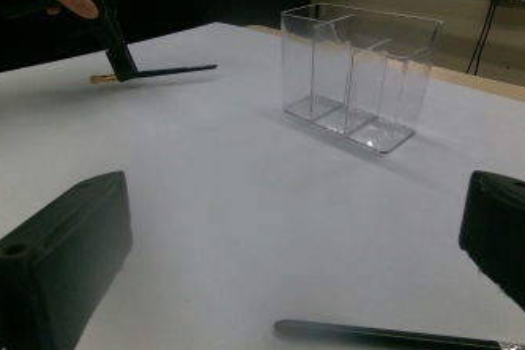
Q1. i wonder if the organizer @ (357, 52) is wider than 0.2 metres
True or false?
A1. false

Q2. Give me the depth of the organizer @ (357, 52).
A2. ~27.0 centimetres

